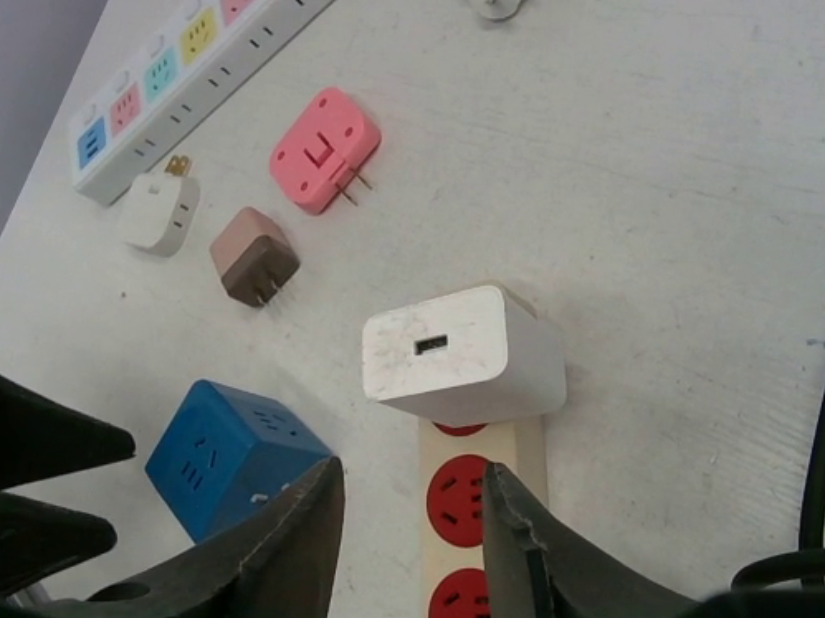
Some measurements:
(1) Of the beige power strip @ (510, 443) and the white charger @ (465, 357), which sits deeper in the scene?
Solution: Between the white charger @ (465, 357) and the beige power strip @ (510, 443), the one that lies farther from the camera is the beige power strip.
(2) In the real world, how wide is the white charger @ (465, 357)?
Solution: The real width of the white charger @ (465, 357) is roughly 7.2 cm.
